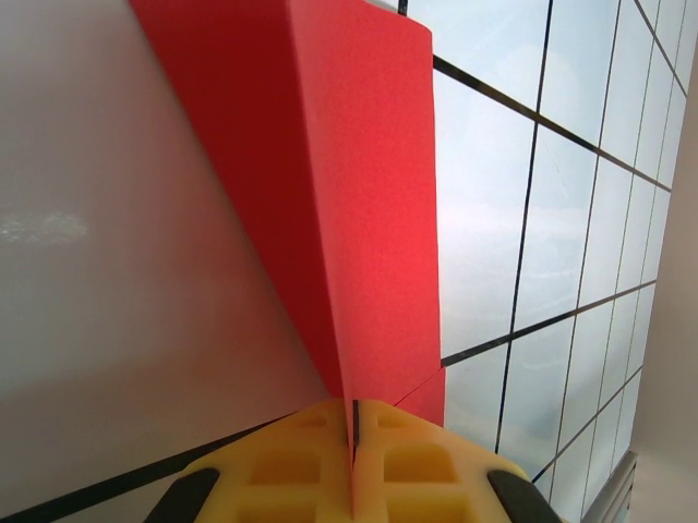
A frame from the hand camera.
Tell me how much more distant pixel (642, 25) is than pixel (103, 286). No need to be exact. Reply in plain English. I'd say 223 millimetres.
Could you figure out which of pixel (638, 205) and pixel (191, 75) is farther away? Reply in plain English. I think pixel (638, 205).
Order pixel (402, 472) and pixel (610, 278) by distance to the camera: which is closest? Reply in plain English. Should be pixel (402, 472).
